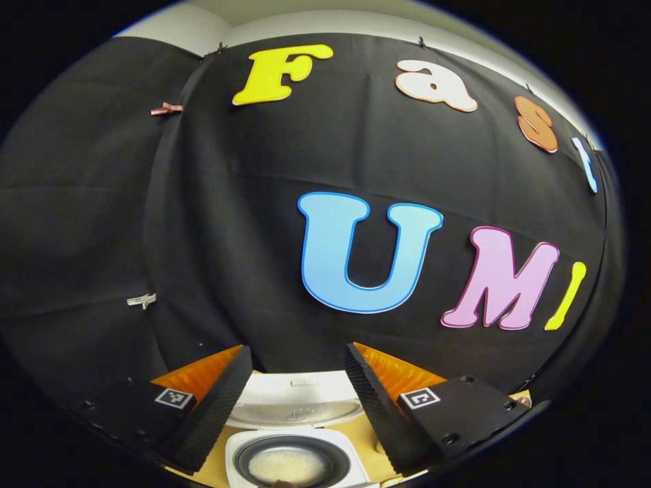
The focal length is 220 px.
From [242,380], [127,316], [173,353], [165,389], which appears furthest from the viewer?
[173,353]

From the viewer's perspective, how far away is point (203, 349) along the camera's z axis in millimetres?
568

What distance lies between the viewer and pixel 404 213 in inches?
17.83

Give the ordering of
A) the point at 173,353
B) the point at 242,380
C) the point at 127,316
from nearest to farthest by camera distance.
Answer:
the point at 242,380 < the point at 127,316 < the point at 173,353

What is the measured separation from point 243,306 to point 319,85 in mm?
716

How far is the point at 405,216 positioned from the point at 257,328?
49.6 cm

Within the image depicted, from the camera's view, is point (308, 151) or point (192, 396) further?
point (308, 151)

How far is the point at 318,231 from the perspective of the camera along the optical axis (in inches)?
19.30

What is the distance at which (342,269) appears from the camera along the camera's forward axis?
0.490 metres

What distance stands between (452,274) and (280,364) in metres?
0.543

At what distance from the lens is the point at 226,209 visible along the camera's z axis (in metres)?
0.504

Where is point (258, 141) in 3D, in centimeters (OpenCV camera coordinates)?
(-16.2, -30.3, 48.3)

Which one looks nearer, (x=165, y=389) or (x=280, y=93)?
(x=165, y=389)

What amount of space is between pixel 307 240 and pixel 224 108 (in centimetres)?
51.6

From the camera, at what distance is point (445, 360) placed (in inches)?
18.16

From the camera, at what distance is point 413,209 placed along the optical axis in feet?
1.470

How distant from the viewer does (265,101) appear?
18.04 inches

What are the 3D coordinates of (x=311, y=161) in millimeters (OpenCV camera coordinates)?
(-27, -218, 472)

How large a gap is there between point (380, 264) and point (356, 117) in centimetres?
39.8

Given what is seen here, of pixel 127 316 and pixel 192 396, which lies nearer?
pixel 192 396

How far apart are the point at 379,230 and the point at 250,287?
0.354m

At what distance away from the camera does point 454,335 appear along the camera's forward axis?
17.86 inches

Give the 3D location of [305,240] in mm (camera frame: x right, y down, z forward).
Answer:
(-46, -8, 497)
